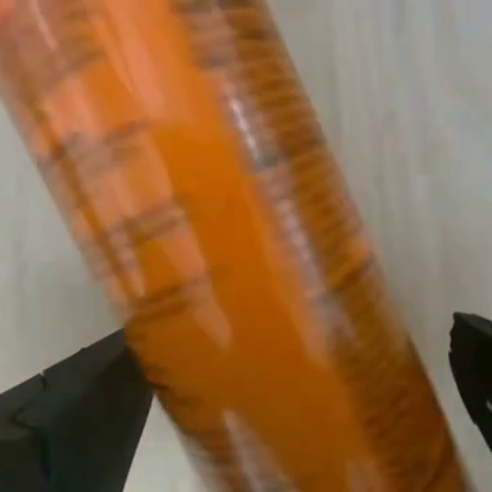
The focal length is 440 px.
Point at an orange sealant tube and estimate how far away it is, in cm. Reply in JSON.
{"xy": [156, 103], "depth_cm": 6.3}
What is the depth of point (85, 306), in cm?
10.9
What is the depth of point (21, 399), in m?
0.065
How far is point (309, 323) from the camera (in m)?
0.068
